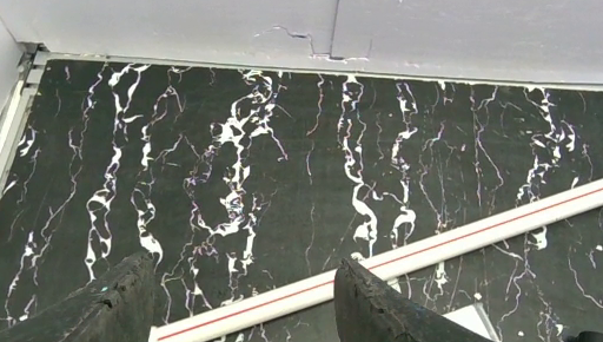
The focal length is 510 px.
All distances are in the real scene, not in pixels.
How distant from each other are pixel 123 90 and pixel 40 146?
115 mm

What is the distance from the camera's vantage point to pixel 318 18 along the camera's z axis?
578 mm

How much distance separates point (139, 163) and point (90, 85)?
0.428 ft

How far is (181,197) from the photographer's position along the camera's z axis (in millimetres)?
530

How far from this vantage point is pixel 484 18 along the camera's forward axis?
1.861ft

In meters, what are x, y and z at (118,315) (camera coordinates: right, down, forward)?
(-0.039, 0.031, 0.104)

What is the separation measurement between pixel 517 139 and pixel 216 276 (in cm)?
35.9

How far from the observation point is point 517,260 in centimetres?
51.5

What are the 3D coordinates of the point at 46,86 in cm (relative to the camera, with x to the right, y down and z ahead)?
(-30.8, -10.2, 59.2)

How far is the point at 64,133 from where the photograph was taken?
1.840 ft

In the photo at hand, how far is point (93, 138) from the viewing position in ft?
1.838

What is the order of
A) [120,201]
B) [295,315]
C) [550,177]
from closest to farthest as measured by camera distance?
[295,315] < [120,201] < [550,177]

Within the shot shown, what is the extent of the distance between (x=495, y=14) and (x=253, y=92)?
0.269 meters

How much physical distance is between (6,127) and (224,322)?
364mm

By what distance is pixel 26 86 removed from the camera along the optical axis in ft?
2.000

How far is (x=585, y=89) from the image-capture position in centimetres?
62.2

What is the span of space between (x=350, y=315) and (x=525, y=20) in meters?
0.531

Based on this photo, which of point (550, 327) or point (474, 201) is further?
point (474, 201)

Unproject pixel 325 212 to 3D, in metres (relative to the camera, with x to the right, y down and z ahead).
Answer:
(0.024, 0.044, 0.529)

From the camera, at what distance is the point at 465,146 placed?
1.891 feet

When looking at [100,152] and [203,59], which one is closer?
[100,152]

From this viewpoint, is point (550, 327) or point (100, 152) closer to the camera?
point (550, 327)

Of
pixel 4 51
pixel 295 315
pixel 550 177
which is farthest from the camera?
pixel 4 51
